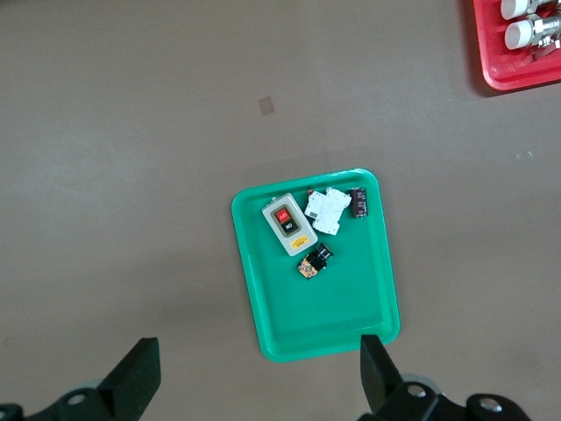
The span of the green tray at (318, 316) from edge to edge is 26.2 cm.
